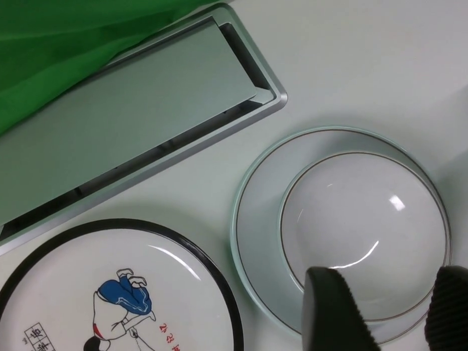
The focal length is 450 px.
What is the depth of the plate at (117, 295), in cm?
32.8
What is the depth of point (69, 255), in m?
0.349
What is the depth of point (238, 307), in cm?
36.2
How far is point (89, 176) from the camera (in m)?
0.374
